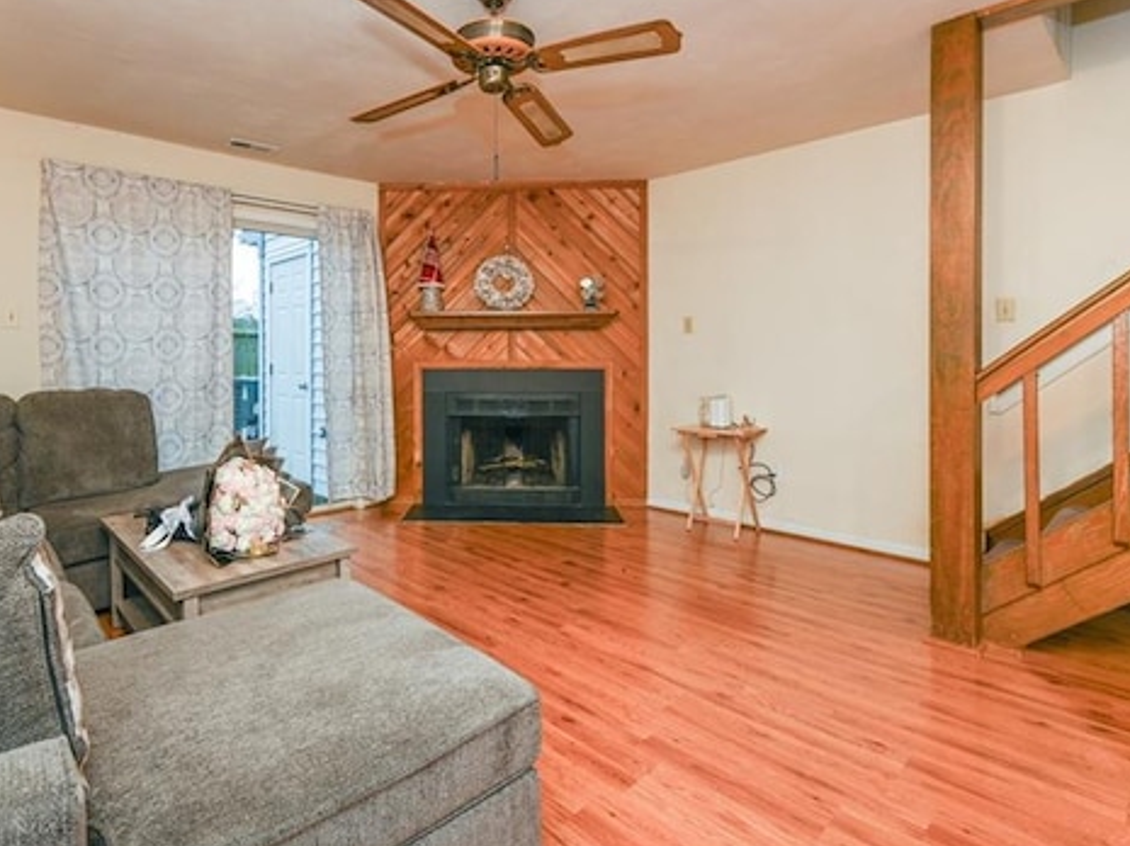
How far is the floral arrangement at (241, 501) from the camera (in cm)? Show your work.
Edge pixels: (246, 458), (246, 557)
Physical size: about 33.4 cm
Apparent size = 557 - 458 = 99 px
Focal length: about 640 px
Depth = focal length * physical size / apparent size = 640 * 33.4 / 99 = 215.9 cm
